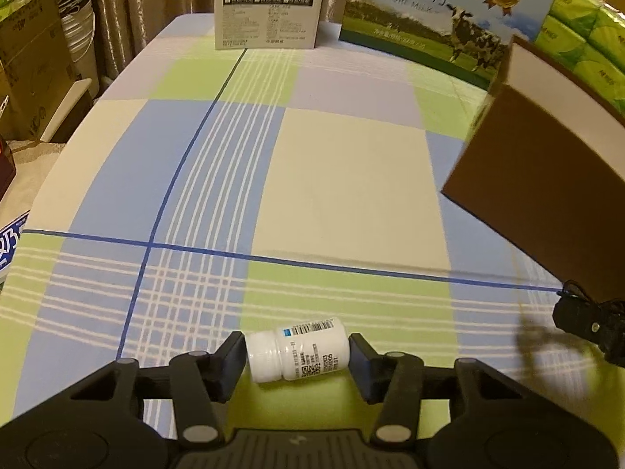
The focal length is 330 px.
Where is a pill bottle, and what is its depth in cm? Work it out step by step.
Location: (310, 348)
Opposite edges: (249, 361), (348, 341)
Size in the image = √((348 − 249)² + (361 − 341)²) = 101 px
Physical size ≈ 4.5 cm
Distance from the camera = focal length × physical size / size in the image = 330 × 4.5 / 101 = 14.7 cm
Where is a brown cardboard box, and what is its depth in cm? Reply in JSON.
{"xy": [47, 77], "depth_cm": 67.9}
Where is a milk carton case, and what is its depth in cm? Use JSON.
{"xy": [265, 13], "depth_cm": 31.9}
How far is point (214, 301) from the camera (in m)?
0.200
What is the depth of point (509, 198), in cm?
22.2
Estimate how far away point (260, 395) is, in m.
0.174
